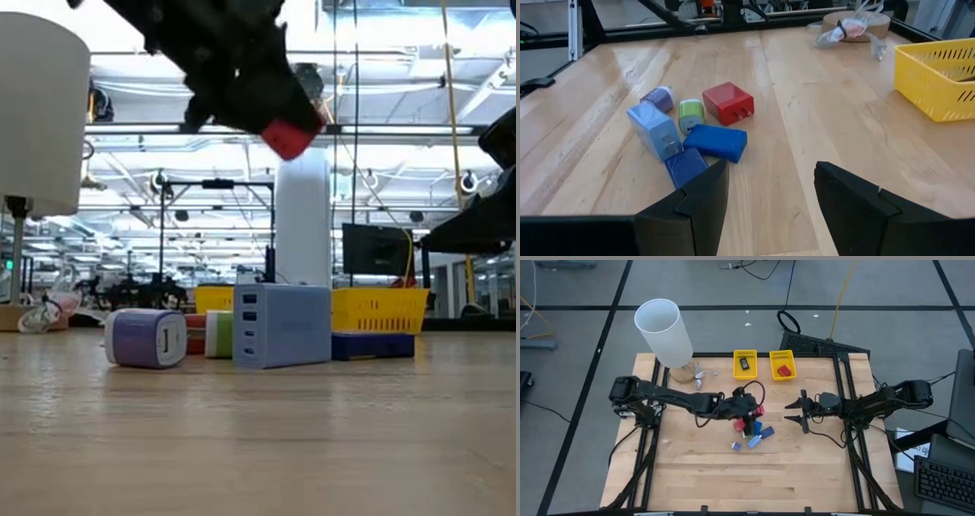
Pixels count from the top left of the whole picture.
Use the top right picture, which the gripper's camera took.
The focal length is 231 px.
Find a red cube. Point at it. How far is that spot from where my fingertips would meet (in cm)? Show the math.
Where the fingertips would meet: at (770, 167), depth ≈ 10.9 cm
Red cube: at (728, 102), depth ≈ 28.2 cm
Ahead = object depth − fingertip depth = 28.2 − 10.9 = 17.3 cm
Right of the fingertips ≈ -3.5 cm
Down from the fingertips ≈ -5.1 cm
Distance = √(ahead² + right² + down²) = √(17.3² + (-3.5)² + (-5.1)²) = 18.4 cm
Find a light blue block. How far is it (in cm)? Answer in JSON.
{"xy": [653, 130], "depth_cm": 22.3}
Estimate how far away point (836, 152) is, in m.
0.240
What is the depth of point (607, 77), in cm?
42.6
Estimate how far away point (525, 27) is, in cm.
62.9
